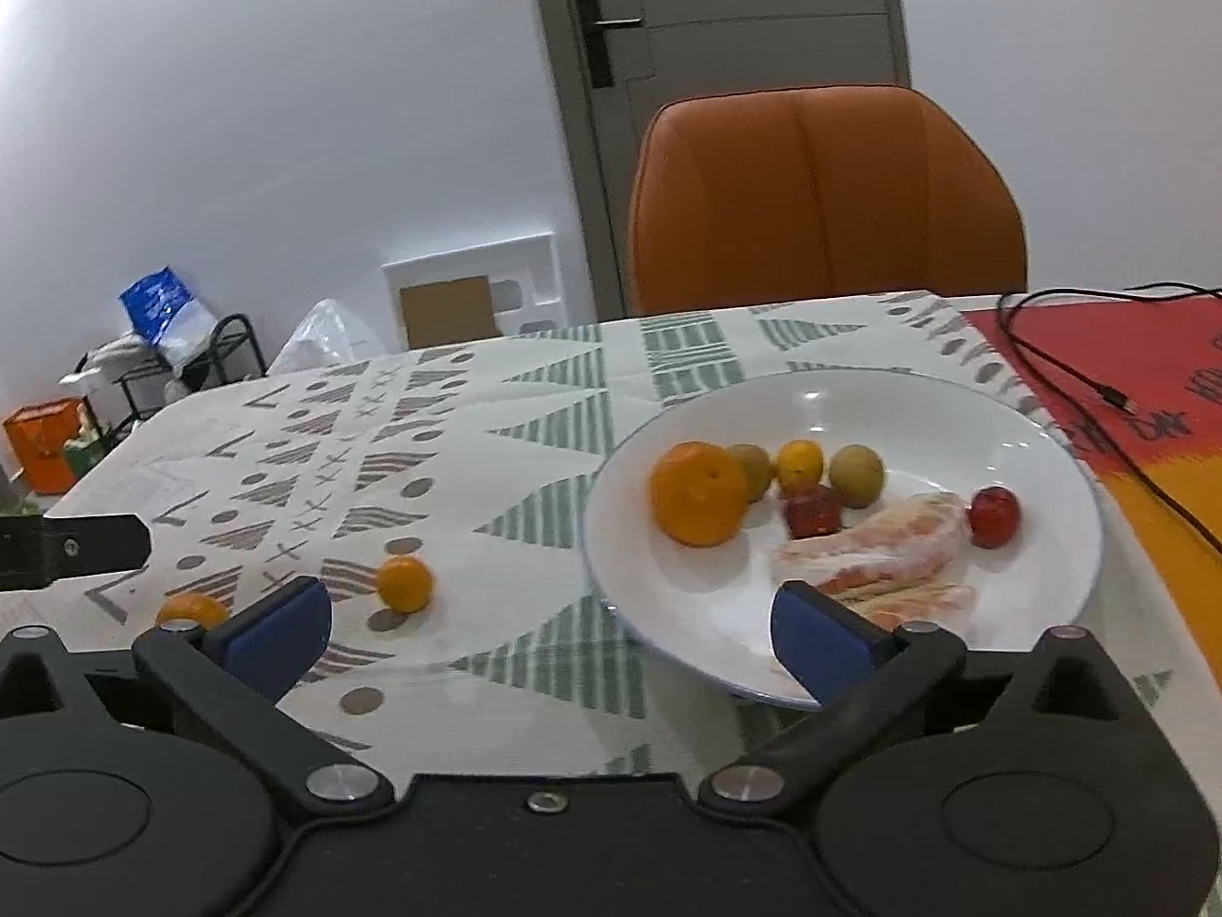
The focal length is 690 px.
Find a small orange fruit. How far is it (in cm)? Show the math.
Position in the image: (699, 486)
Edges: (697, 441), (697, 546)
Span in the image = 546 - 441 = 105 px
Real span ~ 4.2 cm
Distance = focal length * real span / span in the image = 690 * 4.2 / 105 = 27.6 cm
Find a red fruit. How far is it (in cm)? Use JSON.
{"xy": [992, 511], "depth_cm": 22.8}
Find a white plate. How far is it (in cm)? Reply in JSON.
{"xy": [699, 607], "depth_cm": 25.0}
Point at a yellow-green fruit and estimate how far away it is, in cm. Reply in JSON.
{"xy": [858, 473], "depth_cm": 27.2}
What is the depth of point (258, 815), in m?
0.05
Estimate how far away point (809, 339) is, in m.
0.44
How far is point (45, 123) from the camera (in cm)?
161.6
